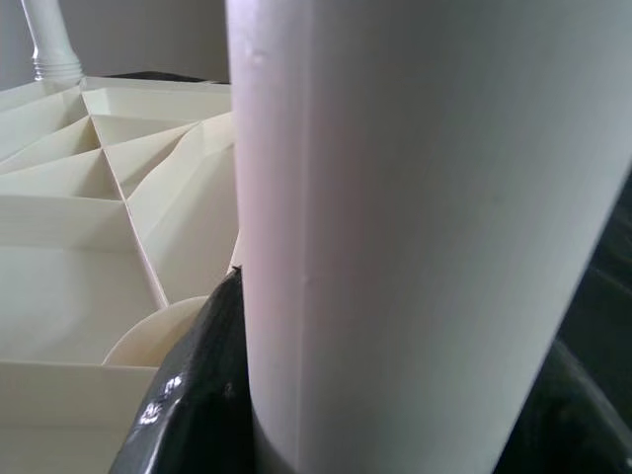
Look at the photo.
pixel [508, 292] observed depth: 0.053 m
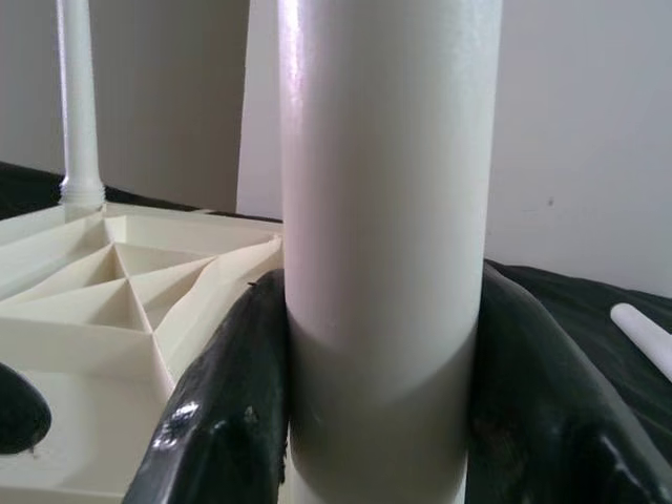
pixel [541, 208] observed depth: 0.619 m
